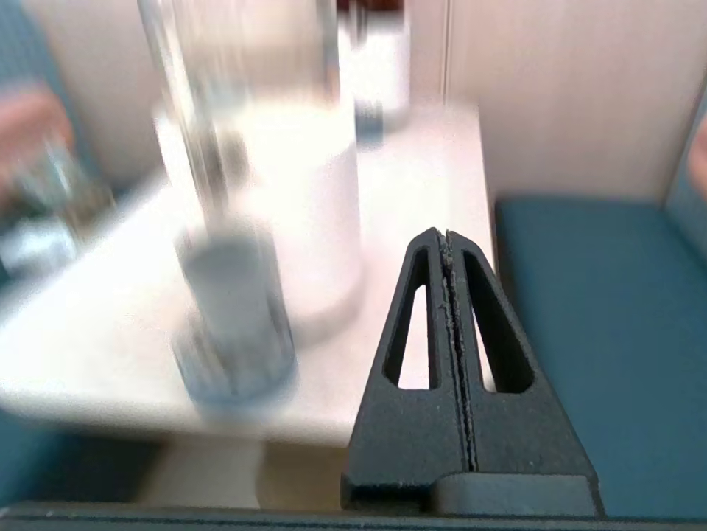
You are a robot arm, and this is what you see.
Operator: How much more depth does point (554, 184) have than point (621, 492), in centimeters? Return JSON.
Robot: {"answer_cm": 80.4}
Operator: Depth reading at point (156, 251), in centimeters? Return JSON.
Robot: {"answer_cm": 75.7}
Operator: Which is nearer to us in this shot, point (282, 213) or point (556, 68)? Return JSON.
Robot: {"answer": "point (282, 213)"}
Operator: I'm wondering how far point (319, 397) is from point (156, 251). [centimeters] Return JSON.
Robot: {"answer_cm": 40.2}
